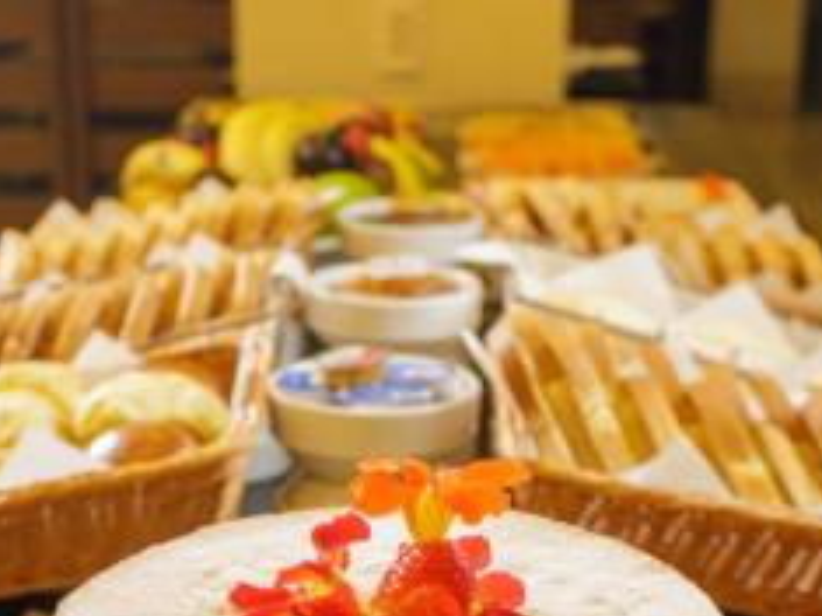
<question>What is the true length of the white ceramic bowl at pixel [379, 428], not its size in pixels? No need to be exact.</question>
<answer>0.1 metres.</answer>
